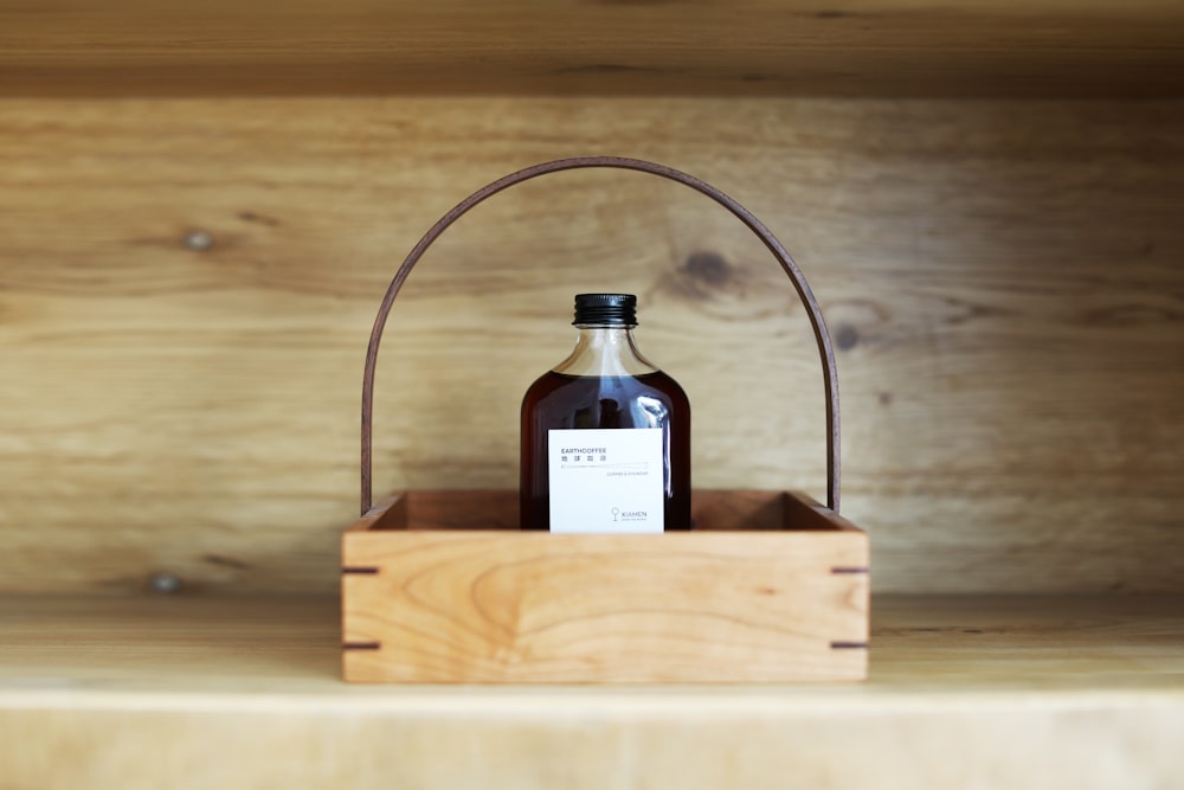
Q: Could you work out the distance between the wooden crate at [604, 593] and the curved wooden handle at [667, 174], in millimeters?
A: Around 193 millimetres
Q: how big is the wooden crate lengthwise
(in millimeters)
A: Around 220 millimetres
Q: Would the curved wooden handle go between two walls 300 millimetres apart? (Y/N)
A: Y
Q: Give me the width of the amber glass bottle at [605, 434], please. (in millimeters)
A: Around 76 millimetres
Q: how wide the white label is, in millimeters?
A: Around 50 millimetres
